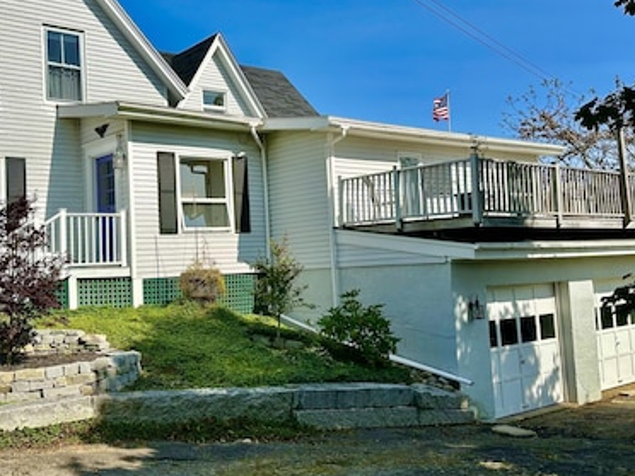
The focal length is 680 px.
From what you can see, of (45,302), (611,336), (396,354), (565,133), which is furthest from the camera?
(565,133)

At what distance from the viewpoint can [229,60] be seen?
1910cm

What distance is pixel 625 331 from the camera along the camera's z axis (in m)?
17.2

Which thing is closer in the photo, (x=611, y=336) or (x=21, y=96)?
(x=21, y=96)

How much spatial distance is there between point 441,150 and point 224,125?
243 inches

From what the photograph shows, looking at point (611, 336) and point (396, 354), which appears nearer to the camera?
point (396, 354)

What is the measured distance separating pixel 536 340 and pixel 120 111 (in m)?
9.62

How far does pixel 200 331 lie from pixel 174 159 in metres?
4.03

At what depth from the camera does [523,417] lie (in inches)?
527

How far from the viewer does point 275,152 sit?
15.8 metres

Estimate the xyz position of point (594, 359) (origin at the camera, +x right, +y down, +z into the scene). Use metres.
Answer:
(6.00, 2.61, 15.43)

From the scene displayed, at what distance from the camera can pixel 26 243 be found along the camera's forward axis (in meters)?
8.87

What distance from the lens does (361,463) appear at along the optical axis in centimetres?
795

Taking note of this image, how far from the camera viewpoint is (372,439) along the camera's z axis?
9.44m

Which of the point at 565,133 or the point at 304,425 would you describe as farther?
the point at 565,133

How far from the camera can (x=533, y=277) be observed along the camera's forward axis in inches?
563

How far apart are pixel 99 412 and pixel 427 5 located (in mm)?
12574

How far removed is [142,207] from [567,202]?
864cm

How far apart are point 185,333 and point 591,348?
29.6 ft

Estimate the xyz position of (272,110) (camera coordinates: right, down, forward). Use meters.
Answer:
(-1.38, -3.88, 20.43)

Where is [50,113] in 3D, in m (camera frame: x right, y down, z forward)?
(-5.66, -2.64, 13.99)

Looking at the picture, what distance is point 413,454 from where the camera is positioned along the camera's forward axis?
8.67 meters

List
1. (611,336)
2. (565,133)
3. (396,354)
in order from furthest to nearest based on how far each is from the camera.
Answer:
(565,133), (611,336), (396,354)
